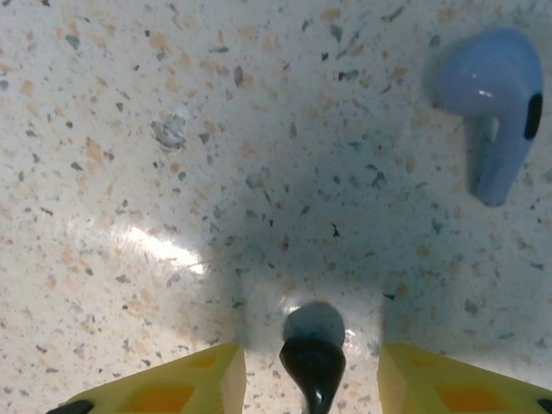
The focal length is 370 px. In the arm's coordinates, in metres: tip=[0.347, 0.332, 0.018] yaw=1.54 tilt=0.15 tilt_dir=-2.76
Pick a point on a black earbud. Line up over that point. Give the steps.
Black earbud: pixel (311, 359)
Going straight down, the gripper lands at: (311, 361)
Offset right in the image ≈ 0.000 m
Offset up in the image ≈ 0.003 m
Image right, in the arm's axes = (cos(yaw), sin(yaw)) = (cos(1.54), sin(1.54)) = (0.031, 1.000)
Image up, in the arm's axes = (-sin(yaw), cos(yaw)) = (-1.000, 0.031)
Move = offset right × image right + offset up × image up = 0.000 × (0.031, 1.000) + 0.003 × (-1.000, 0.031) = (-0.003, 0.000) m
New position = tip + move = (0.347, 0.332) + (-0.003, 0.000) = (0.344, 0.332) m
Distance to move = √((-0.003)² + 0.000²) = 0.003 m
Already lined up (within 0.02 m)? 0.003 < 0.02, so yes
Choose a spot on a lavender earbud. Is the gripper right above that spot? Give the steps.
Lavender earbud: pixel (495, 100)
Going straight down, the gripper lands at: (311, 361)
Offset right in the image ≈ 0.033 m
Offset up in the image ≈ 0.061 m
Image right, in the arm's axes = (cos(yaw), sin(yaw)) = (cos(1.54), sin(1.54)) = (0.031, 1.000)
Image up, in the arm's axes = (-sin(yaw), cos(yaw)) = (-1.000, 0.031)
Move = offset right × image right + offset up × image up = 0.033 × (0.031, 1.000) + 0.061 × (-1.000, 0.031) = (-0.060, 0.035) m
New position = tip + move = (0.347, 0.332) + (-0.060, 0.035) = (0.287, 0.367) m
Distance to move = √((-0.060)² + 0.035²) = 0.069 m
Lined up (within 0.02 m)? 0.069 ≥ 0.02, so no
